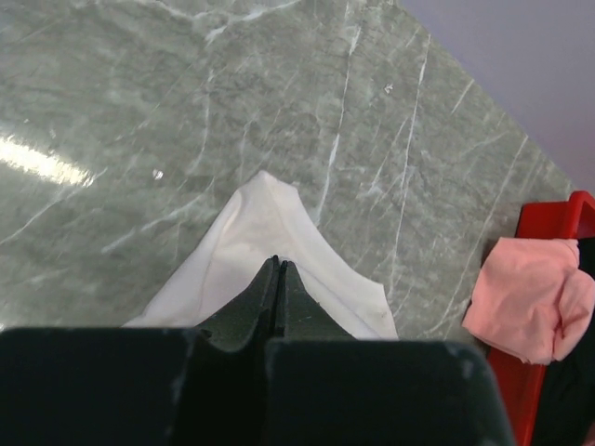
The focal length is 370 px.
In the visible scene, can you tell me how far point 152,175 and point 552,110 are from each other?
49.8cm

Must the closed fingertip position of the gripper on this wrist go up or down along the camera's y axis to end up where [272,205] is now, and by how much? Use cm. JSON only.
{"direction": "up", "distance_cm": 3.5}

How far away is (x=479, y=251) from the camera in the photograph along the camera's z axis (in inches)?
19.14

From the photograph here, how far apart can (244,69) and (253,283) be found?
23.6 centimetres

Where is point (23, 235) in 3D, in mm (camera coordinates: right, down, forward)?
(-172, 6, 227)

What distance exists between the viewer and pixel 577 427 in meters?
0.43

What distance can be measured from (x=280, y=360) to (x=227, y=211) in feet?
0.89

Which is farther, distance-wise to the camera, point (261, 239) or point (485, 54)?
point (485, 54)

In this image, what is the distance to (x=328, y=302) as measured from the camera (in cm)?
34.3

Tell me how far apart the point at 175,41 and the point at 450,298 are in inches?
16.27

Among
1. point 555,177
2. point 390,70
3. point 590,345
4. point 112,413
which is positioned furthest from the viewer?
point 555,177

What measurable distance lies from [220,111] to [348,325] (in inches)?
8.87

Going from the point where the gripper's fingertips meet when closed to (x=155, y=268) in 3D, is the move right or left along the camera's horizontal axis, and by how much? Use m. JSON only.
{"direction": "left", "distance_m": 0.099}

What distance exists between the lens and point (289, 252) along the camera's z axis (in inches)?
12.86

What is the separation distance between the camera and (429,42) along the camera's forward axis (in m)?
0.41

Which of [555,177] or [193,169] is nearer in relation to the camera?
[193,169]

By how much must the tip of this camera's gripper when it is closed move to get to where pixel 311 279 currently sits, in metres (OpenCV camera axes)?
(0.020, 0.032, 0.188)

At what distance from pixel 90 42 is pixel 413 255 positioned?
36.0 centimetres

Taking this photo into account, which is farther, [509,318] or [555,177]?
[555,177]

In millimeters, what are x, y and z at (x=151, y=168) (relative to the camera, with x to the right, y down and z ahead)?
(-106, -41, 264)

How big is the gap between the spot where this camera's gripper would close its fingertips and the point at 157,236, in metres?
0.15

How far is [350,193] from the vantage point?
0.36 meters

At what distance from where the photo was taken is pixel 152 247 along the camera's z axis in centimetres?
26.8

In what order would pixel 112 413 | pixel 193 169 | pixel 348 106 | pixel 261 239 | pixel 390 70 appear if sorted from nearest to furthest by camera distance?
pixel 112 413, pixel 193 169, pixel 261 239, pixel 348 106, pixel 390 70

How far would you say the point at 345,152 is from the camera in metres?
0.36

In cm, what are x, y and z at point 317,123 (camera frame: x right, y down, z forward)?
(2.0, -9.5, 33.8)

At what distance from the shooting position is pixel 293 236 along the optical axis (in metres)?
0.33
